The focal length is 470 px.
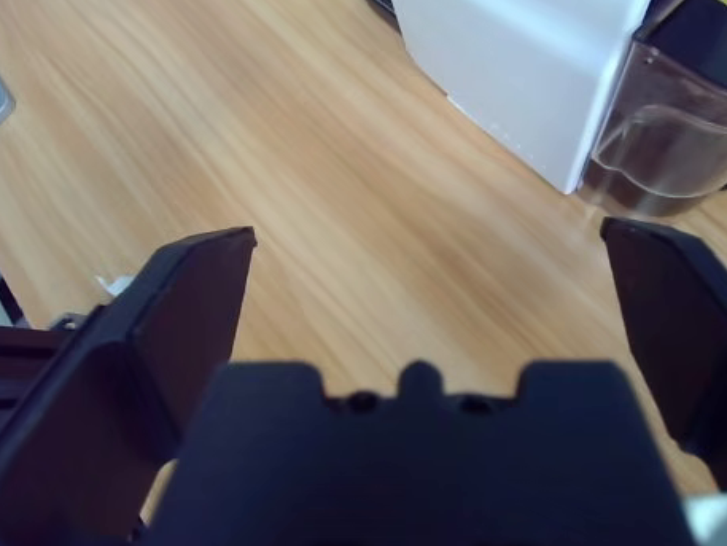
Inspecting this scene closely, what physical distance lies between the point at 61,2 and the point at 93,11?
0.161ft

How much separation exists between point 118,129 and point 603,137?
0.41 m

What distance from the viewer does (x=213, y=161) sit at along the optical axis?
416 millimetres

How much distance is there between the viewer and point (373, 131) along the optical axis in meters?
0.38

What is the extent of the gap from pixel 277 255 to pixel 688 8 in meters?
0.30

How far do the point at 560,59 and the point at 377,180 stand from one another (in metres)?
0.18

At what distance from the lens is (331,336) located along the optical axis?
0.35 m

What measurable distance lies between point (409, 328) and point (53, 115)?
0.41 meters

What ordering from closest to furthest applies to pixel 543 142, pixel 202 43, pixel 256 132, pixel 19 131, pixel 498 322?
1. pixel 543 142
2. pixel 498 322
3. pixel 256 132
4. pixel 202 43
5. pixel 19 131

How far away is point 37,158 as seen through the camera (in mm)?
474

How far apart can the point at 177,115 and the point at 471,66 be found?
27.8cm

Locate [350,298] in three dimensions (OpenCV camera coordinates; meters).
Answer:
(-0.009, 0.019, 0.356)

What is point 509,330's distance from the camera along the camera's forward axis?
0.32m

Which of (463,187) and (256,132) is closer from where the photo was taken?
(463,187)

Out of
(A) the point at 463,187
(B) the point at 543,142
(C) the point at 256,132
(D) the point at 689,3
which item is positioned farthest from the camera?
(C) the point at 256,132

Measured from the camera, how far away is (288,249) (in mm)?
379

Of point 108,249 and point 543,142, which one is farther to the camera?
point 108,249

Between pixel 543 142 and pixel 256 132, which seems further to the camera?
pixel 256 132

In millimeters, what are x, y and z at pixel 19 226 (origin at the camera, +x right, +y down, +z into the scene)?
(-309, -42, 461)

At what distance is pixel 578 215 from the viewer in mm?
319

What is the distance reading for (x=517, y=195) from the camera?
334mm

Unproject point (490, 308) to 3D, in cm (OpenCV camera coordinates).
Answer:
(8.9, 2.5, 32.5)

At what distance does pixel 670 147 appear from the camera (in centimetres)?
20.0
